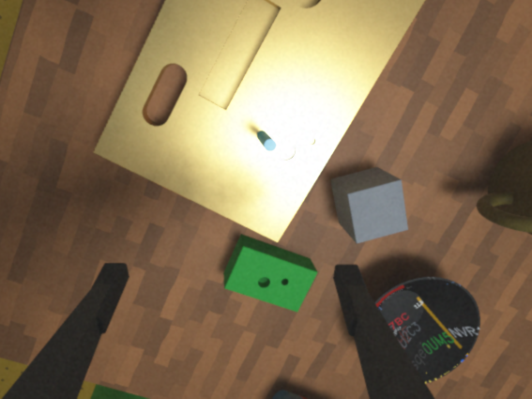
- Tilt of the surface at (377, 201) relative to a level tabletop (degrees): 0
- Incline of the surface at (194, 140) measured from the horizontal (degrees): 0
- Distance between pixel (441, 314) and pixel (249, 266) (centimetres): 18
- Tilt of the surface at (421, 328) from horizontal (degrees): 43
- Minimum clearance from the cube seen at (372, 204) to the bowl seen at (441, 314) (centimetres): 5
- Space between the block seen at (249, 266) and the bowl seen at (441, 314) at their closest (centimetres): 5
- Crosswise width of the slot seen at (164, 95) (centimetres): 2
